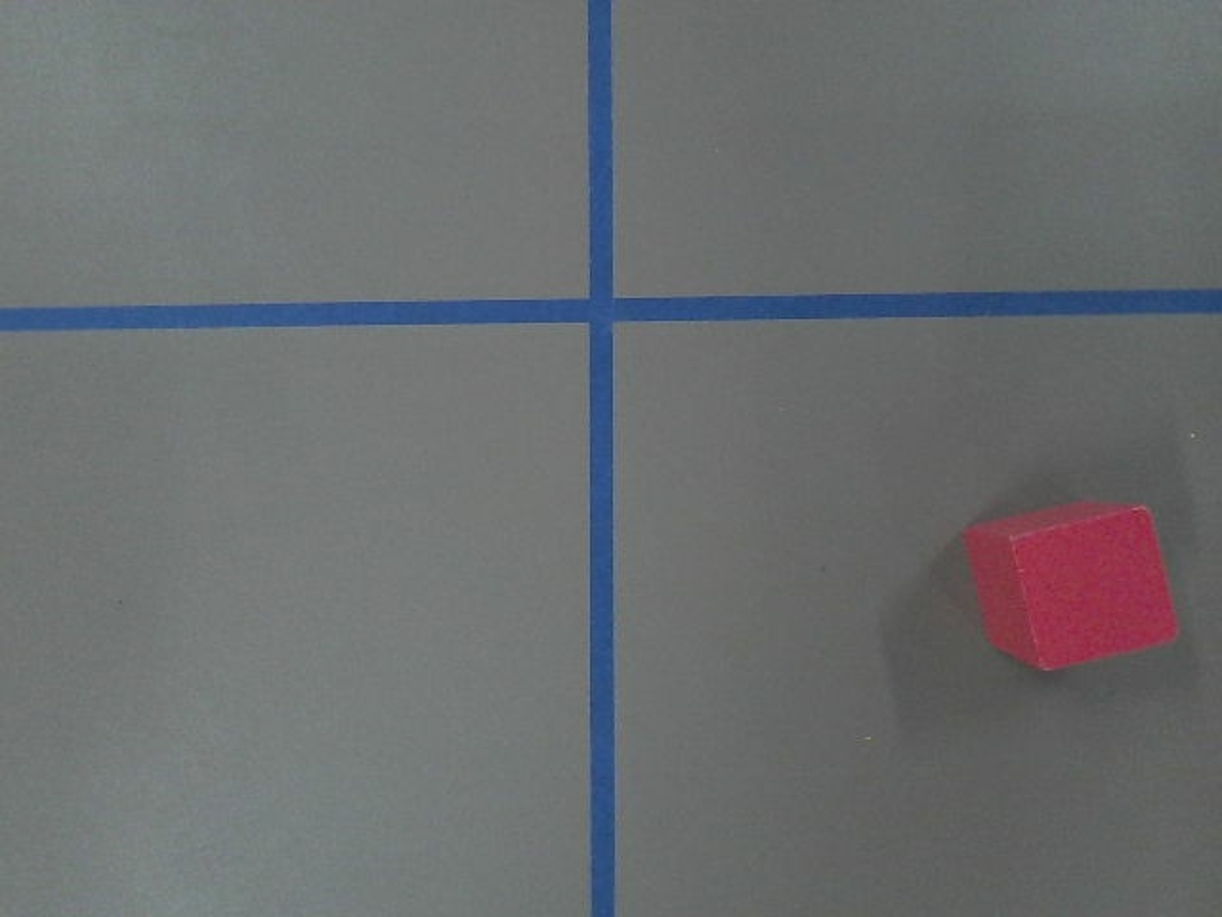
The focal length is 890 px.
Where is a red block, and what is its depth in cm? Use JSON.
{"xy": [1072, 577], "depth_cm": 31.5}
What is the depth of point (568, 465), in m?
0.374
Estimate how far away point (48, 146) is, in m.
0.385
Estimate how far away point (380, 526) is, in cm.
37.7
